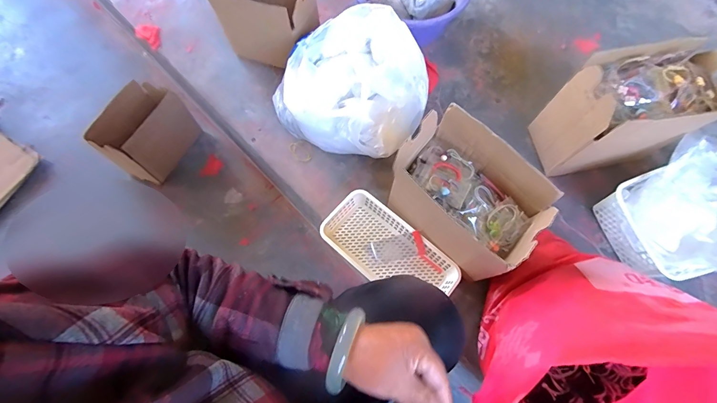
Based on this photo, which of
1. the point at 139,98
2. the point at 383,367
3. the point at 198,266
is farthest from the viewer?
the point at 139,98

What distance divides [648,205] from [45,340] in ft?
2.801

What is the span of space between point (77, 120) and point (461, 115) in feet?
3.898

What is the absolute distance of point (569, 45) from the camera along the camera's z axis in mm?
866

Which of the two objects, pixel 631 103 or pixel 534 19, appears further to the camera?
pixel 534 19

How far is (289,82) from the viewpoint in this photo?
0.683 m

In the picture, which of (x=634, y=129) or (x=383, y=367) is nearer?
(x=383, y=367)

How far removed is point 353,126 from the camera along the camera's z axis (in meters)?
0.648

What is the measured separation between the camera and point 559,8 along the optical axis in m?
0.908

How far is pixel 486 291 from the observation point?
25.98 inches

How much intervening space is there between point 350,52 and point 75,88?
97.7cm

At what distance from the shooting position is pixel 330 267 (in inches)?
33.81

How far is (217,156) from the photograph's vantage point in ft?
3.282

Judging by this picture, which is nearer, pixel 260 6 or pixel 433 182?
pixel 433 182

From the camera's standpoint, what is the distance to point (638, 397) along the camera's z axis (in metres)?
0.491

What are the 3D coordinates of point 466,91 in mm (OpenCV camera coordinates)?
(265, -269, 827)

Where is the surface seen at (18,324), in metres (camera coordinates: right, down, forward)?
(-0.170, 0.062, 0.170)

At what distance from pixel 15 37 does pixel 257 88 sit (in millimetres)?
1081

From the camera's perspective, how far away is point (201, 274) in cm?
34.0

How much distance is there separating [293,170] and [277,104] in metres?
0.157

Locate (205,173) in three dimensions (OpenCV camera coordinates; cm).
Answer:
(-44.6, -8.3, 99.1)

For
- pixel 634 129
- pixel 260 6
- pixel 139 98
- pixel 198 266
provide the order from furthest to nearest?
pixel 139 98 → pixel 260 6 → pixel 634 129 → pixel 198 266

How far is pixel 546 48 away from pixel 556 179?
0.357m
